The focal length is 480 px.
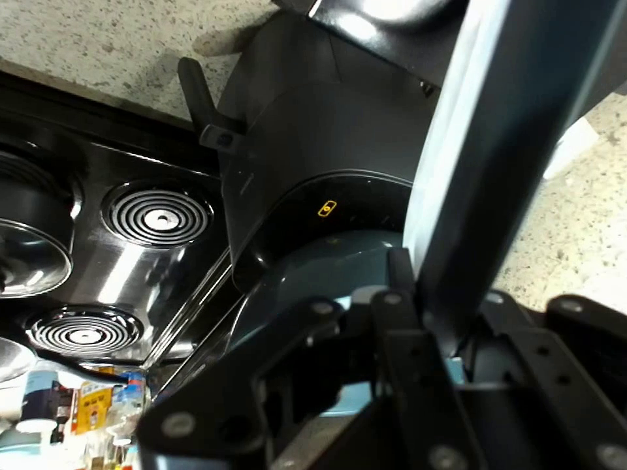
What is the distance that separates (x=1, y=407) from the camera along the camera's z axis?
1.43 m

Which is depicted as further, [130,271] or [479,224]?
[130,271]

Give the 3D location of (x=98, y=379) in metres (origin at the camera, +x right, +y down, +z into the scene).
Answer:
(-0.471, 0.319, 1.074)

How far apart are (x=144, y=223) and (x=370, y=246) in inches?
19.73

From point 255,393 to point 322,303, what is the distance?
35mm

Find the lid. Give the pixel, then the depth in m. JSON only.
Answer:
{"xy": [499, 144], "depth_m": 0.089}

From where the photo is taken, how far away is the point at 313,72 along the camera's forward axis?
535 millimetres

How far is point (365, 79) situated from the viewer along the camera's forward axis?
54.5 centimetres

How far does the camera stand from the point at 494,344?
110 millimetres

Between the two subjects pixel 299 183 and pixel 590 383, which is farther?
pixel 299 183

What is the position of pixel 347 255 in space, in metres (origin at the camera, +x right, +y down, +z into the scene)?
(0.030, 0.018, 0.411)

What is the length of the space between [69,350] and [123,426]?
0.32 m

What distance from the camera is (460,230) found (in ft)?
0.34

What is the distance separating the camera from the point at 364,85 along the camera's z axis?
0.54 metres

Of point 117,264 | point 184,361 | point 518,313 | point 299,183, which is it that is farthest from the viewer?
point 184,361

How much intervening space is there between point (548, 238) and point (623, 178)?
95 millimetres

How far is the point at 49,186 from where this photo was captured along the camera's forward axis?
692 mm

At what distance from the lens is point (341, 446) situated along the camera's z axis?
0.270 feet
